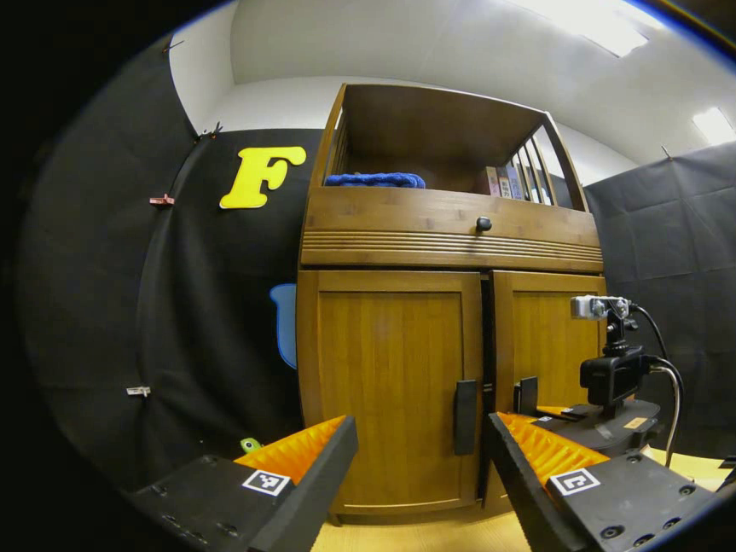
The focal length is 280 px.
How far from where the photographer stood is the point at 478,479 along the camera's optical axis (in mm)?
335

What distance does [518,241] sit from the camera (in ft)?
1.39

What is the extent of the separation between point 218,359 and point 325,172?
0.70 meters

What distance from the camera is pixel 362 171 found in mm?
847

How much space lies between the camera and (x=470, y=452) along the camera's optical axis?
0.33 metres

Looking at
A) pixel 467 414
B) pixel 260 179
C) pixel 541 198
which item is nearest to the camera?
pixel 467 414

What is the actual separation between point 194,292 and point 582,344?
41.77 inches

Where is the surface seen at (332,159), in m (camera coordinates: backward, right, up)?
(-0.566, -0.091, 0.298)

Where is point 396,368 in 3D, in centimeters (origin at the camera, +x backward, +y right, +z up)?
(-38.4, 4.0, -15.6)

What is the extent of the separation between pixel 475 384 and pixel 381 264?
0.829 ft

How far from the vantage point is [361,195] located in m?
0.45

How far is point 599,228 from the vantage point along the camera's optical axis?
1.00 meters

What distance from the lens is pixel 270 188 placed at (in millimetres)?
897

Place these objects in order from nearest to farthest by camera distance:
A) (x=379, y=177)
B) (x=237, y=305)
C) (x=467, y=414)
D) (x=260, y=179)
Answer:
(x=467, y=414) → (x=379, y=177) → (x=237, y=305) → (x=260, y=179)

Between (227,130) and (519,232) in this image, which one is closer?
(519,232)

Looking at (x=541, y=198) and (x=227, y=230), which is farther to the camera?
(x=227, y=230)

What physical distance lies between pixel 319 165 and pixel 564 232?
1.633ft

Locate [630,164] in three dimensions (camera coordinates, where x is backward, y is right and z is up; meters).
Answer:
(-1.502, 2.458, 1.350)

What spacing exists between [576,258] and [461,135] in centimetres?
57.6

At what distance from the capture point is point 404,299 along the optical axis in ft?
1.33

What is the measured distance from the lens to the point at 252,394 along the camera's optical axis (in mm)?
742

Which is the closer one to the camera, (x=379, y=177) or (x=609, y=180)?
(x=379, y=177)

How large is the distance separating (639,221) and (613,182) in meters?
0.30
